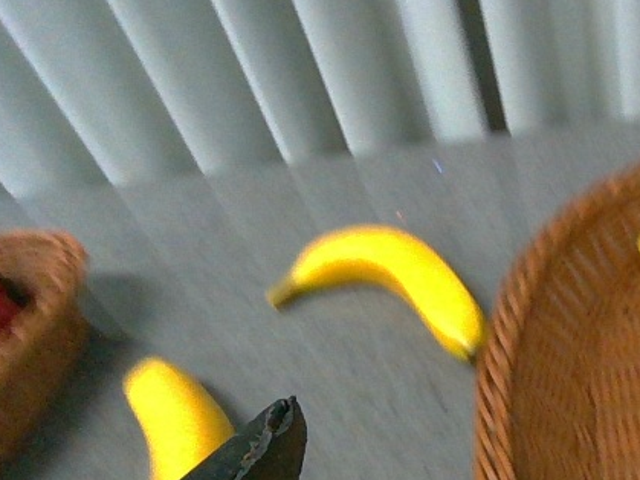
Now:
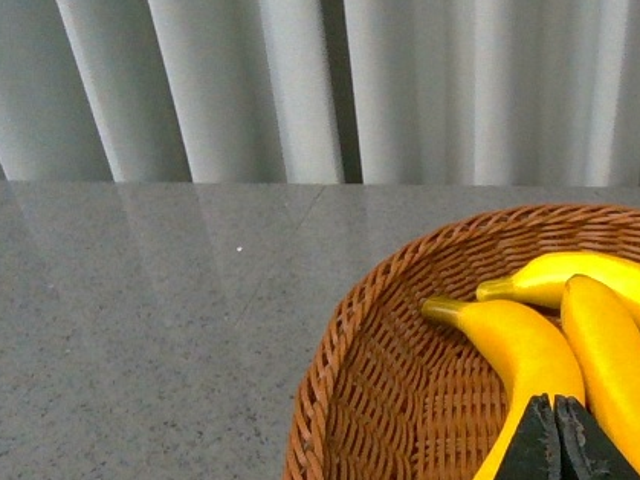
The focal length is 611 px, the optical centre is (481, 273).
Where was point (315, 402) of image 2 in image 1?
[494, 388]
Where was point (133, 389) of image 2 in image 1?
[330, 364]
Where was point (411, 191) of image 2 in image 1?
[558, 136]
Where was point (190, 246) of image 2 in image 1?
[357, 219]
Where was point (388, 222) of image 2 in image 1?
[539, 171]
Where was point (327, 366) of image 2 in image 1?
[502, 350]
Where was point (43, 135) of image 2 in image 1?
[221, 127]
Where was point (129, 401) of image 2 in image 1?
[328, 376]
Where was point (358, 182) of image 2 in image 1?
[503, 130]
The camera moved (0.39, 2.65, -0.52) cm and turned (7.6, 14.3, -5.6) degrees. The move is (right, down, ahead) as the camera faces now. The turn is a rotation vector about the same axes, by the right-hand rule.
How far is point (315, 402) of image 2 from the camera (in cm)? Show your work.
Match in image 1: (494, 388)
Lens distortion: small
With the camera's turn undone = (494, 388) rotated by (-7.6, -14.3, 5.6) degrees = (320, 473)
Shift in y = 473 - 402 = 71 px
Pixels from centre = 473 - 273 = 200 px
Depth = (focal length · move down - pixels from centre · move ahead) / shift = (611 · 2.65 - 200 · (-0.52)) / 71 = (1619.15 - (-104)) / 71 = 1723.15 / 71 = 24.3 cm
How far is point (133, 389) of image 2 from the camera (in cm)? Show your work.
Match in image 1: (330, 364)
Lens distortion: small
With the camera's turn undone = (330, 364) rotated by (-7.6, -14.3, 5.6) degrees = (132, 438)
Shift in y = 438 - 389 = 49 px
Pixels from centre = 438 - 273 = 165 px
Depth = (focal length · move down - pixels from centre · move ahead) / shift = (611 · 2.65 - 165 · (-0.52)) / 49 = (1619.15 - (-85.8)) / 49 = 1704.95 / 49 = 34.8 cm
